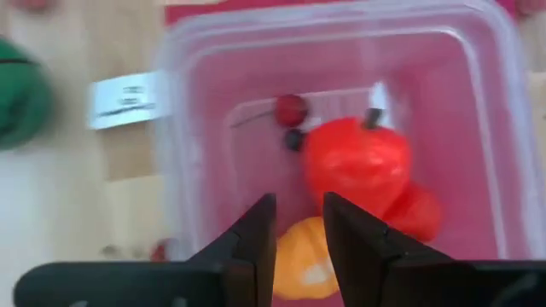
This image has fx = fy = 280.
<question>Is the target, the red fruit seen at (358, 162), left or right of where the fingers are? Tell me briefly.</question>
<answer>Pretty sure it's right.</answer>
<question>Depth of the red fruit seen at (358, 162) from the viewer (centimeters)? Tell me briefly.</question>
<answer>It's 13.4 centimetres away.</answer>
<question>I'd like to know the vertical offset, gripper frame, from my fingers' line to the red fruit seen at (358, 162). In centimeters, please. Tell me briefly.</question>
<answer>Estimate: 0.5 centimetres up.</answer>
